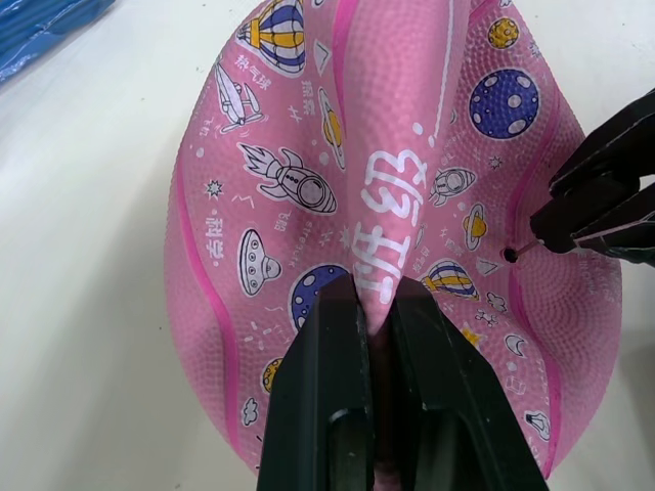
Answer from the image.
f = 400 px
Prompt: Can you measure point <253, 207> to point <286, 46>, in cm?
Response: 5 centimetres.

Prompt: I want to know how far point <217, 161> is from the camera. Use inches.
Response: 5 inches.

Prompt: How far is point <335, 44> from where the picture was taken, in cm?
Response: 8 centimetres.

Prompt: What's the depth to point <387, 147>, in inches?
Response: 3 inches.

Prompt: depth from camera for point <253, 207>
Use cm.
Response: 13 centimetres.

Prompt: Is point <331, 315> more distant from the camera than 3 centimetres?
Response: Yes.

